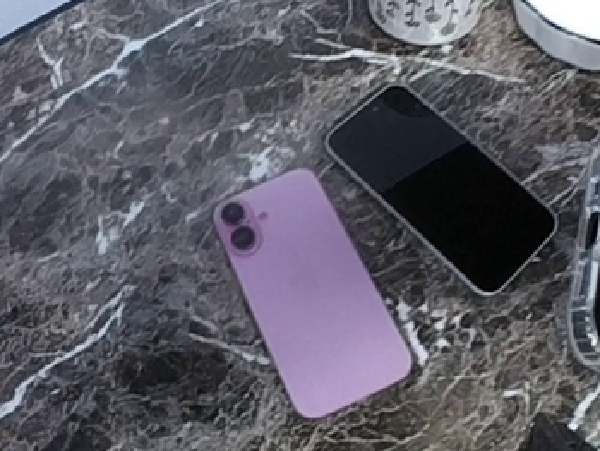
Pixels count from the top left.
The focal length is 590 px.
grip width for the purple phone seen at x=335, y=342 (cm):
6.8
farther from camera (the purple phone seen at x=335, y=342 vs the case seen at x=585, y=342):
purple phone
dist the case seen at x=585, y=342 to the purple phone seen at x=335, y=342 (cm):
19.1
